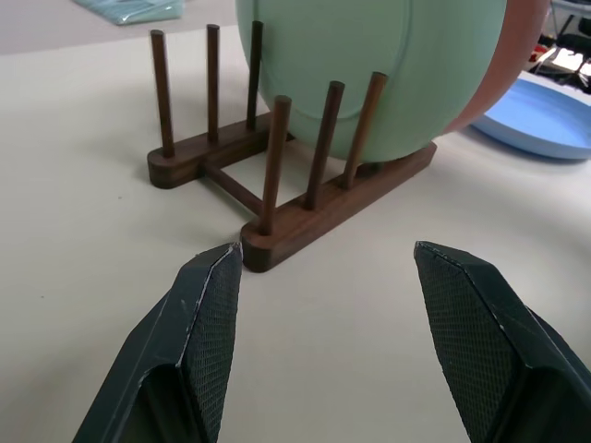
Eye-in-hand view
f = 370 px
Of pixel (x=317, y=270) and pixel (x=563, y=138), the camera is farther from pixel (x=563, y=138).
From the viewpoint of this photo, pixel (x=295, y=340) is 7 inches away.
Pixel (x=426, y=177) appears at a camera distance of 12 inches.
Depth-wise, of pixel (x=295, y=330) and pixel (x=520, y=327), the nearer is pixel (x=520, y=327).
The distance separating pixel (x=317, y=270) and pixel (x=295, y=340) is roughly 2 inches.
